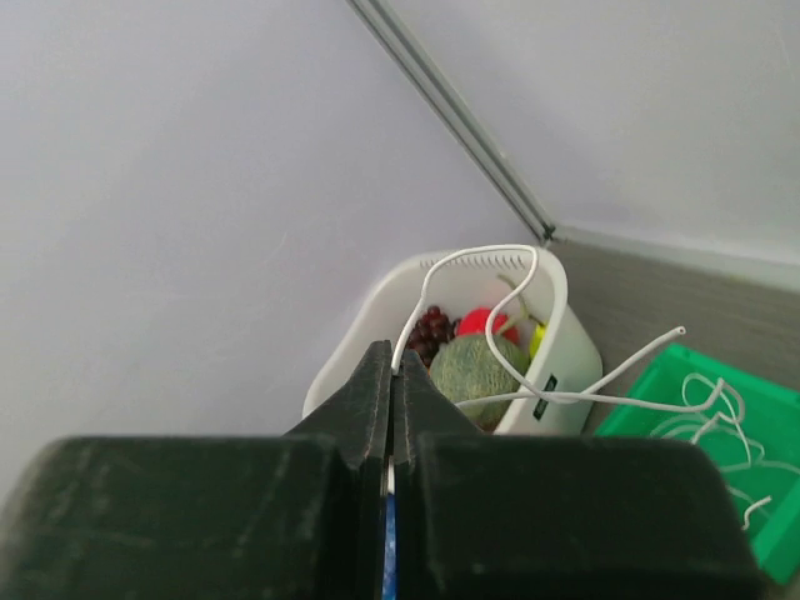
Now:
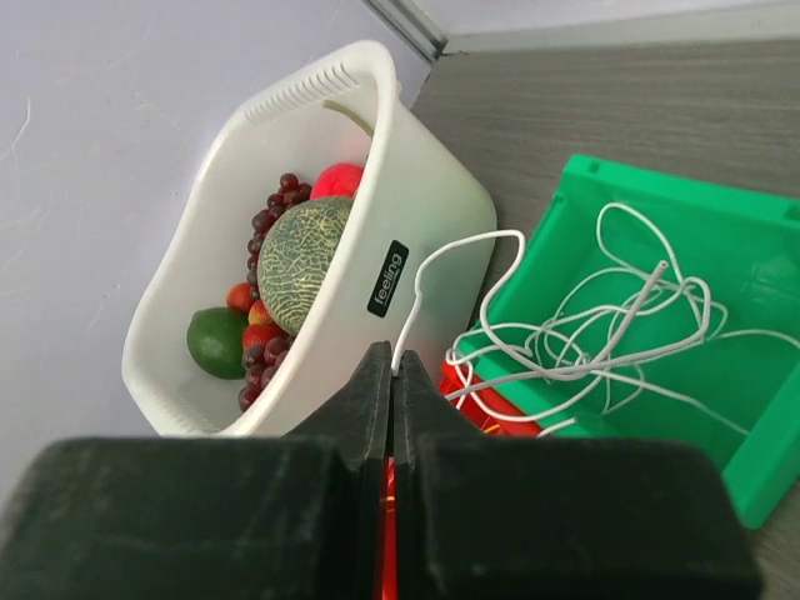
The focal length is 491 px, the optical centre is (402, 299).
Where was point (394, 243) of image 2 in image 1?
[551, 375]
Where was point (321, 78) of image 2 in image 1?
[499, 259]
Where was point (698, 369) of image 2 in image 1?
[745, 485]
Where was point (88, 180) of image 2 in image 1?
[300, 289]
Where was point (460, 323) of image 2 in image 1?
[576, 434]
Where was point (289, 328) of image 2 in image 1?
hidden
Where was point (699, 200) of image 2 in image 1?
[749, 385]
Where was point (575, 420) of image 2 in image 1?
hidden
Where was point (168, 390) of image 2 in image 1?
hidden
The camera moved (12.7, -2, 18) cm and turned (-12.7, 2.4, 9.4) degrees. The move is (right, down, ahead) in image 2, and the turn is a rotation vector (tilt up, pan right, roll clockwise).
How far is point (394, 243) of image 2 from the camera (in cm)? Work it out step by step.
Match in image 1: (551, 375)
Lens distortion: small
Corrected for the turn = (551, 375) rotated by (12.7, -2.4, -9.4) degrees = (530, 242)
Shift in x = 530 - 394 = 136 px
Pixels from centre = 530 - 402 = 128 px
Depth = (focal length * move right - pixels from centre * move ahead) / shift = (491 * 12.7 - 128 * 18) / 136 = (6235.7 - 2304) / 136 = 3931.7 / 136 = 28.9 cm
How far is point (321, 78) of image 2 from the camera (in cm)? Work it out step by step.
Match in image 1: (499, 259)
Lens distortion: small
Corrected for the turn = (499, 259) rotated by (12.7, -2.4, -9.4) degrees = (465, 132)
Shift in x = 465 - 321 = 144 px
Pixels from centre = 465 - 402 = 63 px
Depth = (focal length * move right - pixels from centre * move ahead) / shift = (491 * 12.7 - 63 * 18) / 144 = (6235.7 - 1134) / 144 = 5101.7 / 144 = 35.4 cm
